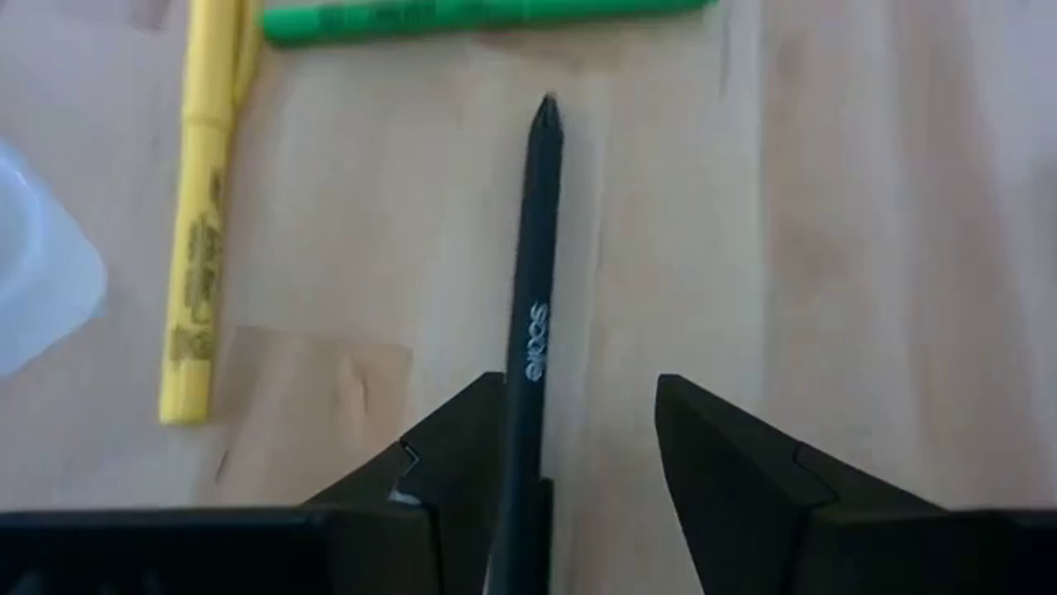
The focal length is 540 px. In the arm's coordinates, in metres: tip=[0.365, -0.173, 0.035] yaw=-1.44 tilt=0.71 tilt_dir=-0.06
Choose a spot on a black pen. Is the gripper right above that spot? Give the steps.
Black pen: pixel (529, 331)
Where the gripper would land: (558, 414)
Gap right in the image ≈ -0.008 m
Gap up in the image ≈ 0.019 m
Image right, in the arm's axes = (cos(yaw), sin(yaw)) = (cos(-1.44), sin(-1.44)) = (0.130, -0.991)
Image up, in the arm's axes = (-sin(yaw), cos(yaw)) = (0.991, 0.130)
Move = gap right × image right + gap up × image up = -0.008 × (0.130, -0.991) + 0.019 × (0.991, 0.130) = (0.018, 0.010) m
Goal = tip + move = (0.365, -0.173) + (0.018, 0.010) = (0.383, -0.163) m
Distance to move = √(0.018² + 0.010²) = 0.021 m
Lined up (within 0.02 m)? 0.021 ≥ 0.02, so no
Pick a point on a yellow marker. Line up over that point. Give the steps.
Yellow marker: pixel (203, 215)
Where the gripper would land: (558, 414)
Gap right in the image ≈ -0.088 m
Gap up in the image ≈ 0.046 m
Image right, in the arm's axes = (cos(yaw), sin(yaw)) = (cos(-1.44), sin(-1.44)) = (0.130, -0.991)
Image up, in the arm's axes = (-sin(yaw), cos(yaw)) = (0.991, 0.130)
Move = gap right × image right + gap up × image up = -0.088 × (0.130, -0.991) + 0.046 × (0.991, 0.130) = (0.034, 0.093) m
Goal = tip + move = (0.365, -0.173) + (0.034, 0.093) = (0.399, -0.080) m
Distance to move = √(0.034² + 0.093²) = 0.099 m
Lined up already (within 0.02 m)? 0.099 ≥ 0.02, so no
